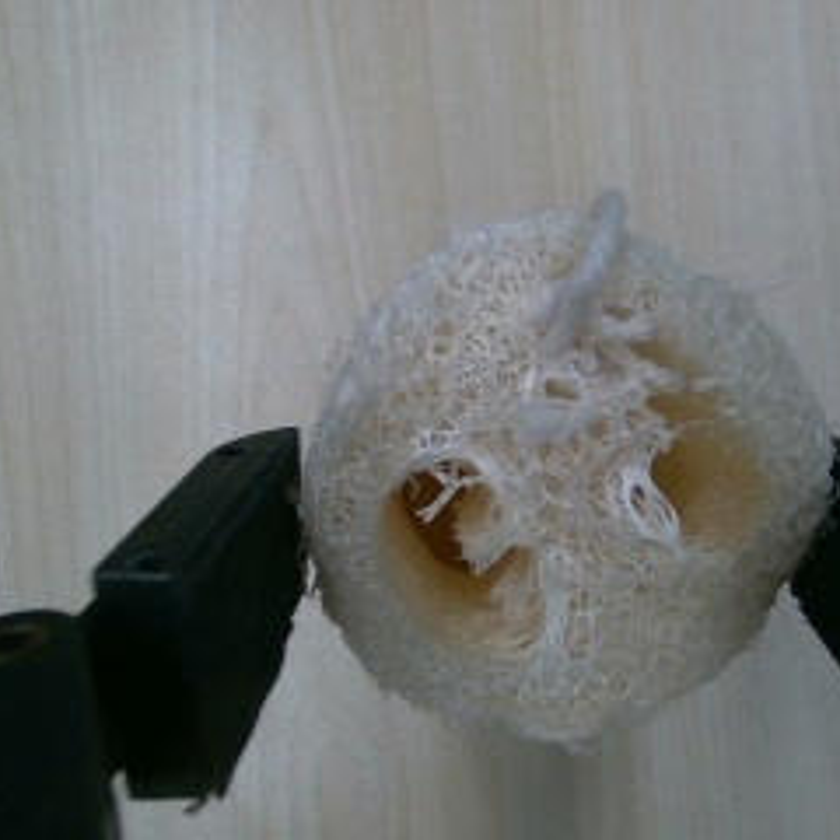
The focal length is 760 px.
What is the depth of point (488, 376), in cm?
7.1
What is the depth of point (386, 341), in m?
0.072
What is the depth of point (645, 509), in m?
0.075
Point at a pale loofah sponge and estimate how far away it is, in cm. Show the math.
Position in the image: (565, 484)
Endpoints: (359, 653), (751, 310)
Span in the image = √((751 - 359)² + (653 - 310)²) = 521 px
Physical span ≈ 5.3 cm
Depth = focal length · physical span / span in the image = 760 · 5.3 / 521 = 7.7 cm
